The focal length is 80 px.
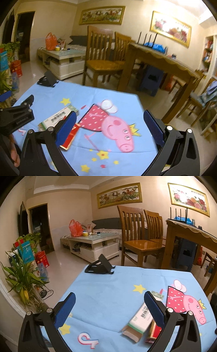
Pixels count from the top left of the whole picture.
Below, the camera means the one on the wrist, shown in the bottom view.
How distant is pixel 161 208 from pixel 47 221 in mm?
3887

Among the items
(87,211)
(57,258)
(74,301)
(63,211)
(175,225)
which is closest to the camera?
(74,301)

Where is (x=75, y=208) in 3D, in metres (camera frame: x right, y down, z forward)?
(-1.406, -2.386, 2.784)

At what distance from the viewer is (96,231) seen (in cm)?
269.8

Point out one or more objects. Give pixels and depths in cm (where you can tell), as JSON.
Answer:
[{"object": "TikTok-style note logo", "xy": [88, 340], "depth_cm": 14.2}, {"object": "long white-and-green carton", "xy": [141, 320], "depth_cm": 16.4}, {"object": "black folding phone stand", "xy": [100, 266]}]

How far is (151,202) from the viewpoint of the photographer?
5.566ft

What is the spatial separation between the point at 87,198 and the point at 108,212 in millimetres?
1444

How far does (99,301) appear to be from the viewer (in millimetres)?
259

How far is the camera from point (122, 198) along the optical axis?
2.196m

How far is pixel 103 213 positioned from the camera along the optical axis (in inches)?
120.06

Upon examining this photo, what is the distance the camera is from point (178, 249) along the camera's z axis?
3.566ft

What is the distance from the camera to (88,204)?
3.130 metres

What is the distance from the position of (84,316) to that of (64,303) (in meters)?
0.179

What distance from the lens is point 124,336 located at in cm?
14.8

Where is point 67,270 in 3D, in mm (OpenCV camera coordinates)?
(-739, 112, 1404)

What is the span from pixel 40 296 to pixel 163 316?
4.263 feet

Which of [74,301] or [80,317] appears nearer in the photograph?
[74,301]

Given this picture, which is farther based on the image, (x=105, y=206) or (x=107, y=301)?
(x=105, y=206)
